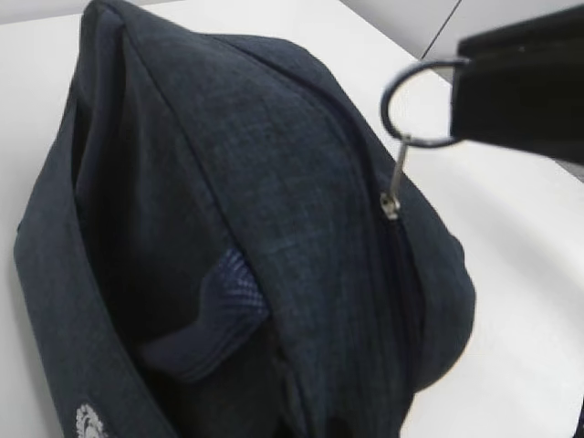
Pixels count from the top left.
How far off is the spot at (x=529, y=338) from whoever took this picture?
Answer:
40.5 cm.
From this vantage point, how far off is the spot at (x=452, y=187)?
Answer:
47.0 cm.
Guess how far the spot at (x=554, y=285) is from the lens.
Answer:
44.9 cm.
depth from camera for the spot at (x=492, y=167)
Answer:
50.7 cm.
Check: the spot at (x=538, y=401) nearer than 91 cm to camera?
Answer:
Yes.
